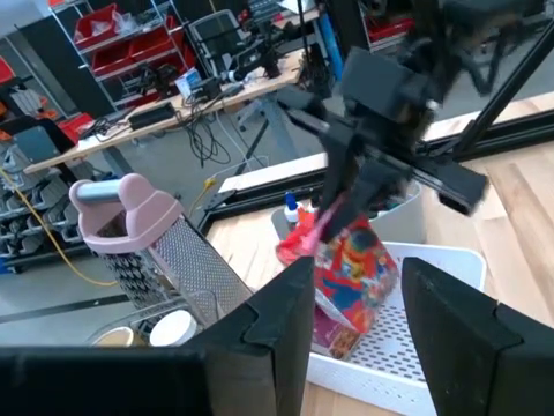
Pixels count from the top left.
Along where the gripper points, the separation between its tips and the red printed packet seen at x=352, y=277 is 180 millimeters.
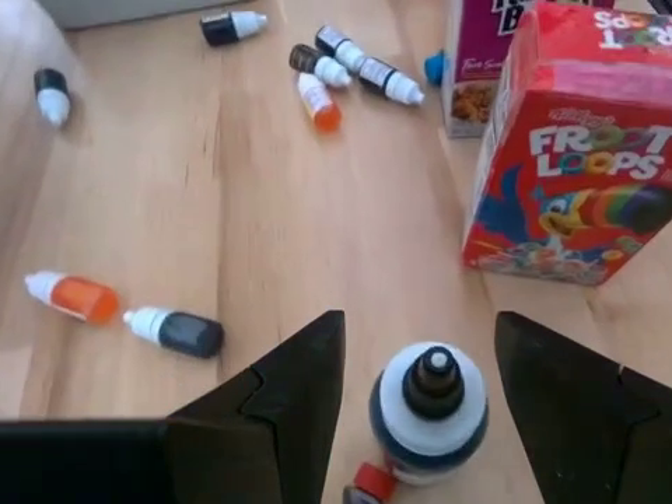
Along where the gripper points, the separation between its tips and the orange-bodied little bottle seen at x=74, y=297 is 102 millimeters.
